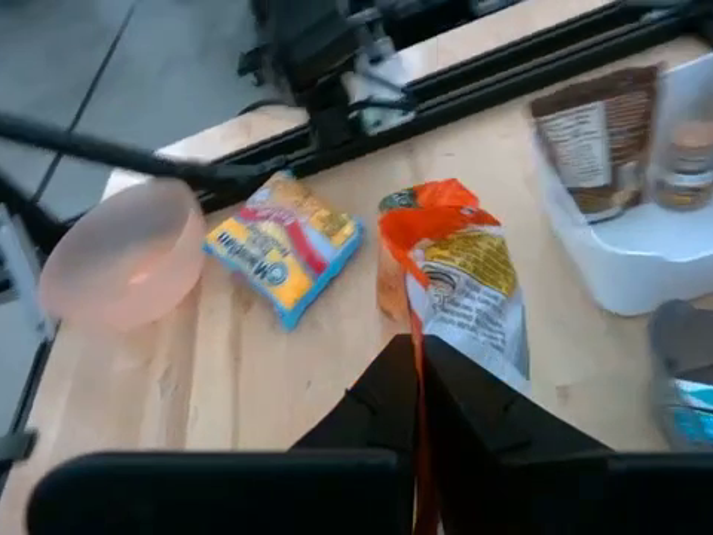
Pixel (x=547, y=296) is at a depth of 13.8 in.
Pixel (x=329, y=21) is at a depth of 16.8 in.
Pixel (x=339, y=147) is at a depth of 20.6 in.
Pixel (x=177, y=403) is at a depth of 16.2 in.
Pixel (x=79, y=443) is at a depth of 16.6 in.
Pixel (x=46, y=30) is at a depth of 165.1 in.
